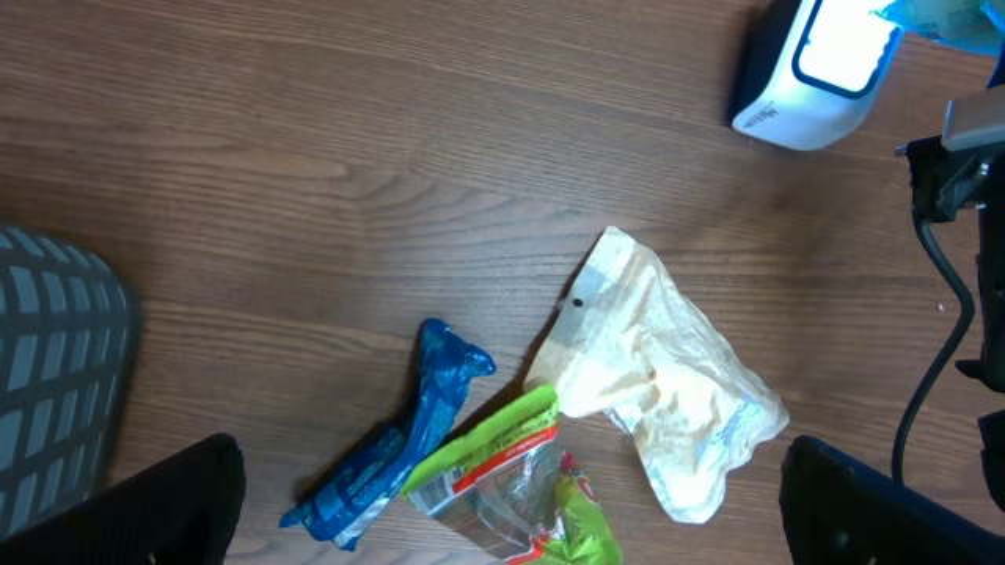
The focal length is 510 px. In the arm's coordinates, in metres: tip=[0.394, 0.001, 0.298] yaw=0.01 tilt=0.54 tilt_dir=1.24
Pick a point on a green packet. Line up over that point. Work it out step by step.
Green packet: at (500, 485)
Where the gripper would land: (429, 348)
Gap right in the picture ≈ 0.047 m
Gap up in the picture ≈ -0.090 m
Picture right, in the arm's axes = (cos(yaw), sin(yaw)) = (cos(0.01), sin(0.01)) = (1.000, 0.010)
Picture up, in the arm's axes = (-sin(yaw), cos(yaw)) = (-0.010, 1.000)
Move = gap right × picture right + gap up × picture up = 0.047 × (1.000, 0.010) + (-0.090) × (-0.010, 1.000) = (0.048, -0.090) m
New position = tip + move = (0.394, 0.001) + (0.048, -0.090) = (0.442, -0.089) m
Length of the move = √(0.048² + (-0.090)²) = 0.102 m
Already lined up (within 0.02 m)? 0.102 ≥ 0.02, so no
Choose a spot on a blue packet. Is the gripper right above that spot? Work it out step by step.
Blue packet: at (336, 515)
Where the gripper would land: (429, 348)
Gap right in the picture ≈ -0.061 m
Gap up in the picture ≈ -0.112 m
Picture right, in the arm's axes = (cos(yaw), sin(yaw)) = (cos(0.01), sin(0.01)) = (1.000, 0.010)
Picture up, in the arm's axes = (-sin(yaw), cos(yaw)) = (-0.010, 1.000)
Move = gap right × picture right + gap up × picture up = -0.061 × (1.000, 0.010) + (-0.112) × (-0.010, 1.000) = (-0.060, -0.113) m
New position = tip + move = (0.394, 0.001) + (-0.060, -0.113) = (0.334, -0.112) m
Length of the move = √((-0.060)² + (-0.113)²) = 0.128 m
Lined up (within 0.02 m)? 0.128 ≥ 0.02, so no
